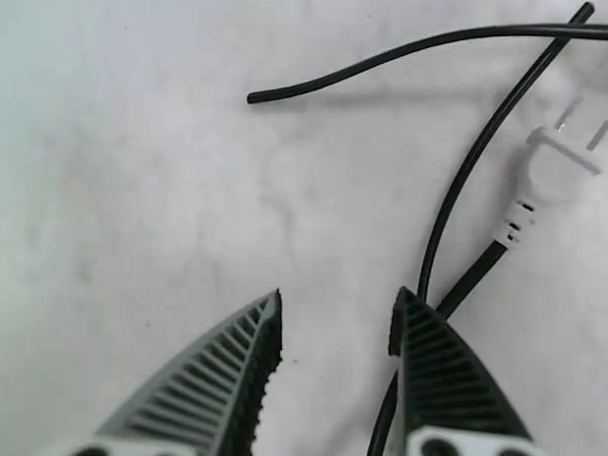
The point at x=592, y=431 and the point at x=235, y=401: which of them is farther from the lens?
Options: the point at x=592, y=431 | the point at x=235, y=401
-> the point at x=592, y=431
Compared with the point at x=410, y=437, is the point at x=505, y=88 closer to the camera?
Options: No | Yes
-> No
Estimate depth: the white desk at x=139, y=185.
Options: 17.9 cm | 38.6 cm
-> 17.9 cm
How far apart are the point at x=410, y=437 and the white desk at x=139, y=185 in real space, point to point?
Options: 3.7 cm | 28.1 cm | 14.4 cm | 7.3 cm
-> 14.4 cm
Can you tell how far the point at x=435, y=248 is from the camera?
Options: 15.2 cm | 8.1 cm | 4.3 cm
-> 15.2 cm
The point at x=441, y=64 is how far from the camera?
Options: 16.0 cm | 8.5 cm
-> 16.0 cm
Let me know the depth of the point at x=488, y=91.
Options: 8.1 cm | 15.6 cm
-> 15.6 cm
